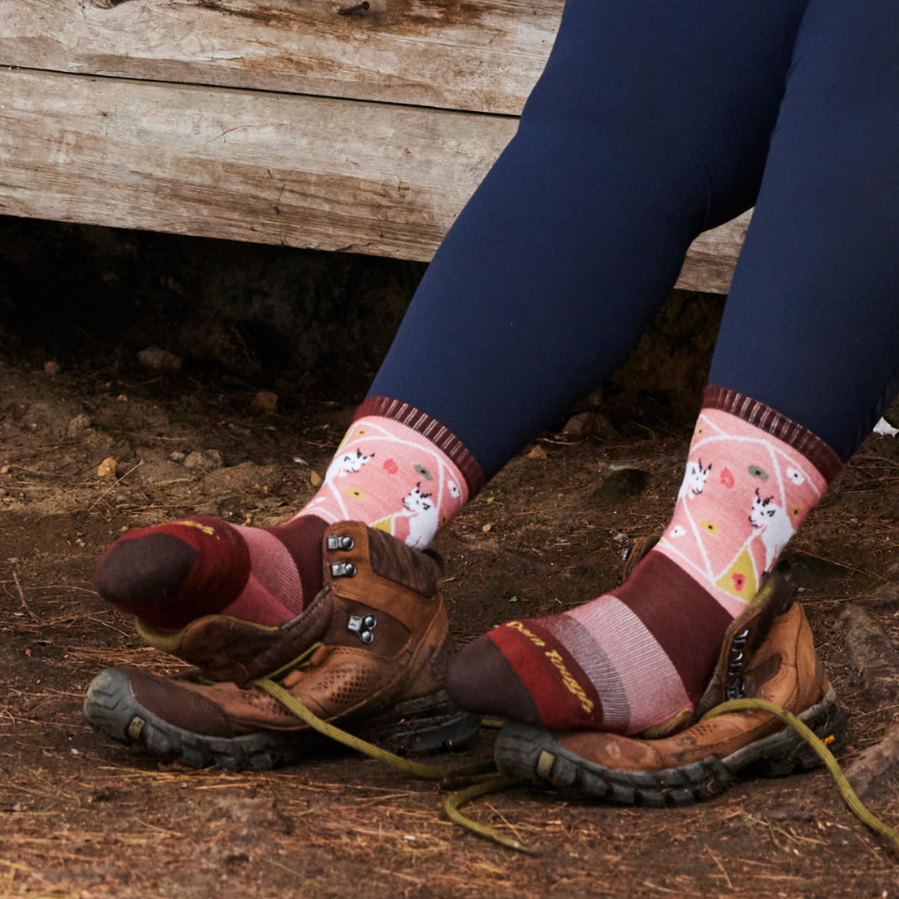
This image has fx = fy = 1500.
- Camera distance of the pink patterned sock at (x=666, y=589)?
- 1031 mm
- From where this photo was taken, how far away is the brown leather hiking boot at (x=313, y=659)?
- 1051 mm
- The rubber lug sole at (x=268, y=746) — depth?
- 1040 mm
- From the camera, how far is the spot at (x=229, y=597)?
- 1015 mm
- From the camera's point of view, is the spot at (x=366, y=659) more than 400 mm away? Write 1 for yes and 0 for no.
- 1
- Taking 700 mm as the threshold, is the spot at (x=554, y=236) beyond it from the camera? Write 1 for yes and 0 for no.
- 1
- Tell me if the spot at (x=400, y=434) is beyond 820 mm from the camera. Write 1 for yes and 0 for no.
- 1
